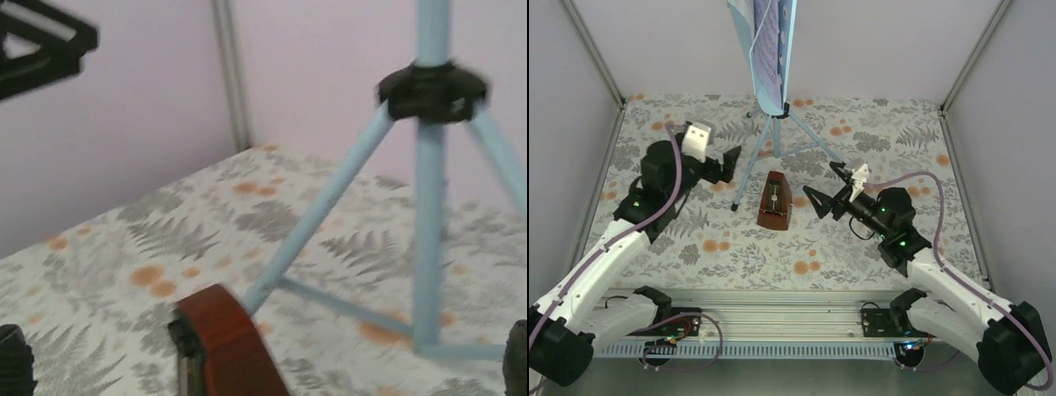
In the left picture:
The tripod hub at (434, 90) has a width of 34 mm.
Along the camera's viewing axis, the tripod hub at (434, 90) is 270 mm out.
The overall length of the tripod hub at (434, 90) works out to 61 mm.
